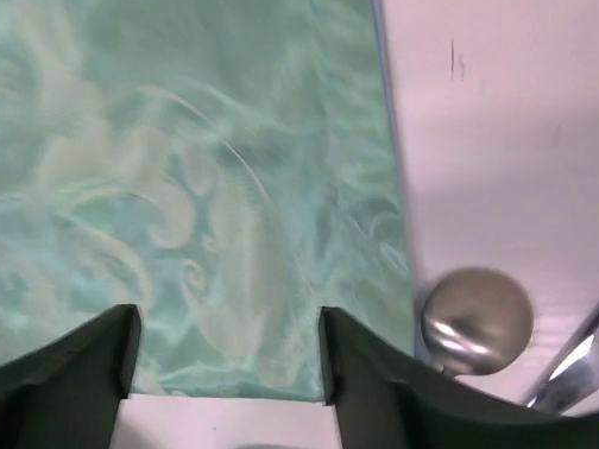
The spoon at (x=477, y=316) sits 0.228 m from the camera.
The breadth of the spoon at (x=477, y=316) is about 0.052 m.
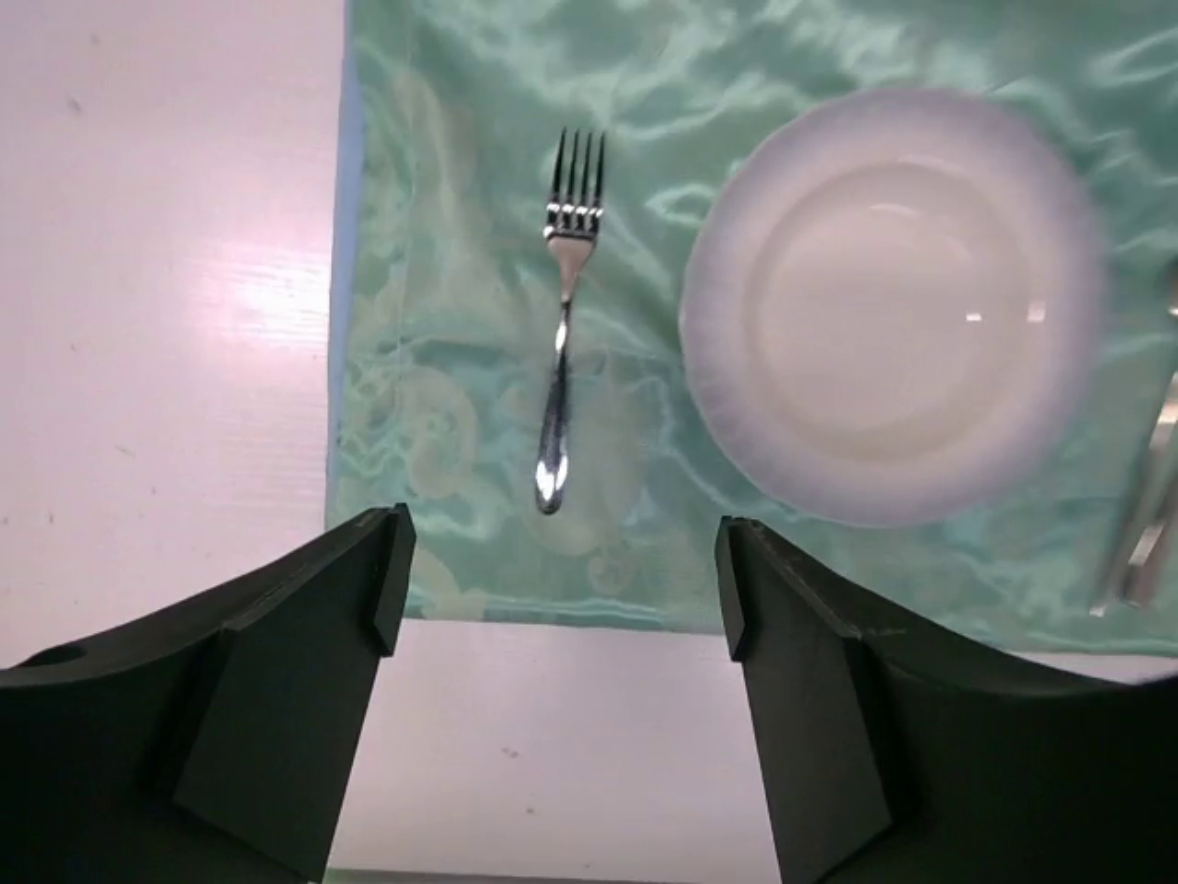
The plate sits 0.372 m from the camera.
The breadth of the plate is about 0.207 m.
